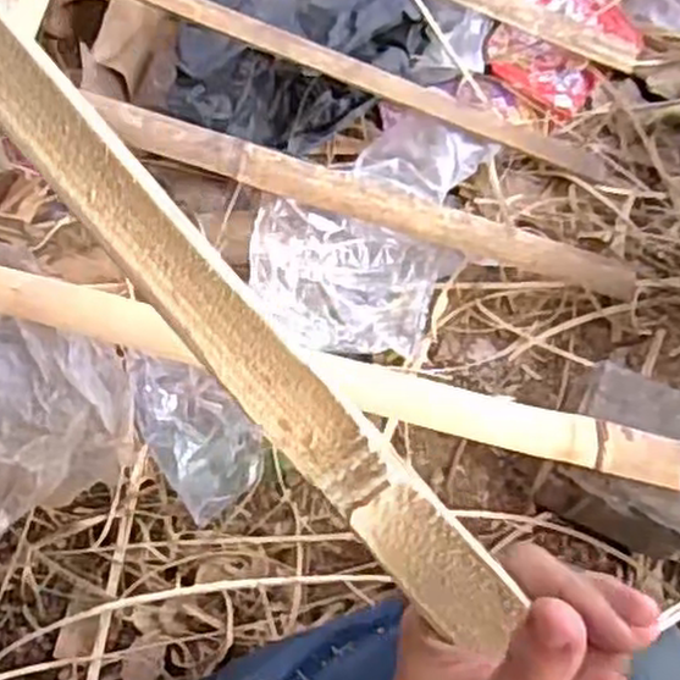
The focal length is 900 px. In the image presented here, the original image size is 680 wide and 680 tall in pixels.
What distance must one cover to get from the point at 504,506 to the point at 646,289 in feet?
0.724

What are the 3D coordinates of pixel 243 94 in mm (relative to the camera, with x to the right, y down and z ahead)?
(-80, -201, 729)

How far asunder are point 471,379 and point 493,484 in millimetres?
82

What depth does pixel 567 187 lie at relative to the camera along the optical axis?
30.93 inches

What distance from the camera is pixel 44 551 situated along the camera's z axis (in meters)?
0.623

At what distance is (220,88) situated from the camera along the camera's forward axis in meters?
0.733

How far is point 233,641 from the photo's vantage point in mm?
604

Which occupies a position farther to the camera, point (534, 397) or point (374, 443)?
point (534, 397)

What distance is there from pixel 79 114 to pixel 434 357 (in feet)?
1.466

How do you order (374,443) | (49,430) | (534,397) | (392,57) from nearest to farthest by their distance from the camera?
1. (374,443)
2. (49,430)
3. (534,397)
4. (392,57)

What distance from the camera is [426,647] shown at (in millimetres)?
314

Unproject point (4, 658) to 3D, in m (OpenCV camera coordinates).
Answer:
(-0.233, 0.221, 0.605)

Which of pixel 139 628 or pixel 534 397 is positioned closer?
pixel 139 628

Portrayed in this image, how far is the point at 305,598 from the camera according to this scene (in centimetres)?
62.1

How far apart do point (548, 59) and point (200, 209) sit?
36.3cm

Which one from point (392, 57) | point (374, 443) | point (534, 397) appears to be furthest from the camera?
point (392, 57)

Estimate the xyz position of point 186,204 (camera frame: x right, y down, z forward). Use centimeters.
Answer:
(-12.5, -10.9, 71.2)

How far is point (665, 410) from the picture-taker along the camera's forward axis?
0.643 meters

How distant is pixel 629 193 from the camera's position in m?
0.800

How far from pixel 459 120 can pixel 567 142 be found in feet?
0.388

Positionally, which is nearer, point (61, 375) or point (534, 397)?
point (61, 375)

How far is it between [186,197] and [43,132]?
0.408m

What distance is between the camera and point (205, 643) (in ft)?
1.998
